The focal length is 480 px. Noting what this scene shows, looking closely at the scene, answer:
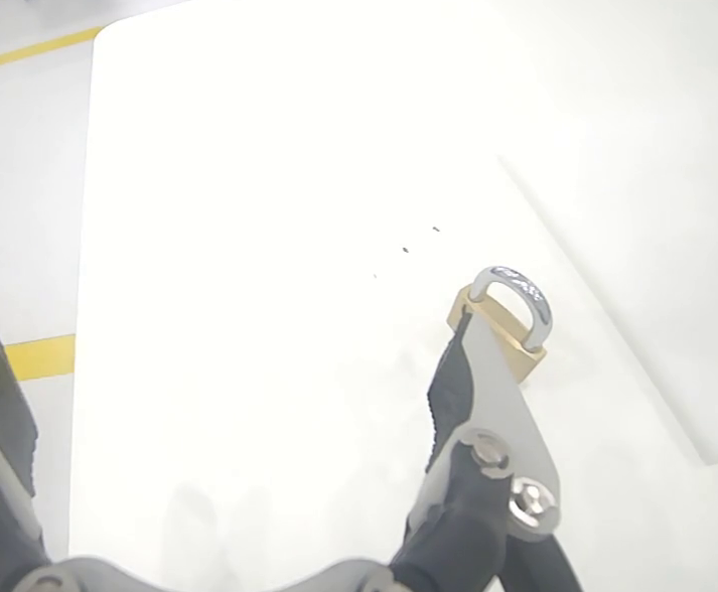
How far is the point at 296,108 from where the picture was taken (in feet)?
1.184

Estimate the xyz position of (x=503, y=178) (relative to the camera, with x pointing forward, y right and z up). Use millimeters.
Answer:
(320, 85, 71)

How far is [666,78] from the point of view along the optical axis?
0.364m

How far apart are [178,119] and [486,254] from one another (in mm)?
250

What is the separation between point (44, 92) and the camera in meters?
1.613

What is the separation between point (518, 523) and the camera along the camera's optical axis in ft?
0.296

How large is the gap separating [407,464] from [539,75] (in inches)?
11.25

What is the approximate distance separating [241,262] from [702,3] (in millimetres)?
404

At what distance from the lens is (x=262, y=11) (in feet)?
1.424

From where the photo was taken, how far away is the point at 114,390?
25.0 centimetres

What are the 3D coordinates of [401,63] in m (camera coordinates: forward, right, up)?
(0.382, 0.032, 0.176)

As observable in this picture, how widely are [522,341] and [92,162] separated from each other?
0.321m

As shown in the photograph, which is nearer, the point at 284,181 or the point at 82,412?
the point at 82,412

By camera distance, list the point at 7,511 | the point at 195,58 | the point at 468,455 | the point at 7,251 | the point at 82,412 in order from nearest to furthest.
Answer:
the point at 7,511, the point at 468,455, the point at 82,412, the point at 195,58, the point at 7,251

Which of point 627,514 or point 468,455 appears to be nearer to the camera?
point 468,455

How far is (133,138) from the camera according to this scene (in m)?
0.353

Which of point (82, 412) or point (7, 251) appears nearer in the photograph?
point (82, 412)

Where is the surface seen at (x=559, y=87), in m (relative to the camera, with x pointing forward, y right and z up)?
(0.362, 0.133, 0.141)

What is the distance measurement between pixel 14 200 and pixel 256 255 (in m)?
1.444

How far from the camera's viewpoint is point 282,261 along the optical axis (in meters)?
0.292

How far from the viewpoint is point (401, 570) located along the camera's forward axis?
0.071 metres

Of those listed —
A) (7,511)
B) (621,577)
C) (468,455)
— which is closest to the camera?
(7,511)
